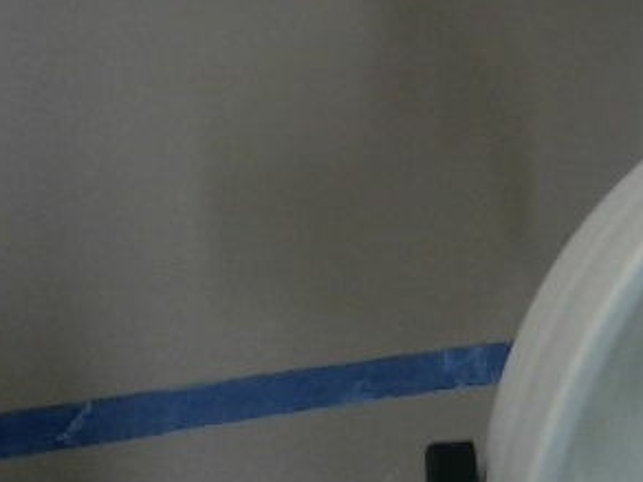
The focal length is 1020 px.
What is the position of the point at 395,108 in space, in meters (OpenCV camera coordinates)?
(0.016, -0.029, 0.222)

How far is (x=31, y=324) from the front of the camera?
21.8cm

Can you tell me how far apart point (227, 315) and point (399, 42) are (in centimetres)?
7.0

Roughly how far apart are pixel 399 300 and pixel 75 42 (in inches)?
3.51

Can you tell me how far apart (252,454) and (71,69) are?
0.304 feet

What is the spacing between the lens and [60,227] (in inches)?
8.44

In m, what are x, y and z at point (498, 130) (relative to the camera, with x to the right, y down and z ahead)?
(0.040, -0.025, 0.228)

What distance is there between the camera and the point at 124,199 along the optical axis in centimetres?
21.5

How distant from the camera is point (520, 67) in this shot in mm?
225

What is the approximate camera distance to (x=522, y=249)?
0.23 metres

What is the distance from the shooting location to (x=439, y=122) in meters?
0.22

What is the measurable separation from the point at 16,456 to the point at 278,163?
3.21 inches

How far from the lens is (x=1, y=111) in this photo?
207 millimetres

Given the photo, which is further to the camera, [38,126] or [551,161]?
[551,161]

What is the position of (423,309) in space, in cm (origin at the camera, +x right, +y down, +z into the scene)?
(2.3, 1.5, 23.4)

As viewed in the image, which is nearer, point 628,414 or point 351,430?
point 628,414

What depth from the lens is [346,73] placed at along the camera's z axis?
218mm

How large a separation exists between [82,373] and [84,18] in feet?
0.24

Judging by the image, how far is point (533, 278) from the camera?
237mm

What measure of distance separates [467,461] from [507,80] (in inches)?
3.99

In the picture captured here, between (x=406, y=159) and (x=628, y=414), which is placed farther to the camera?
(x=406, y=159)
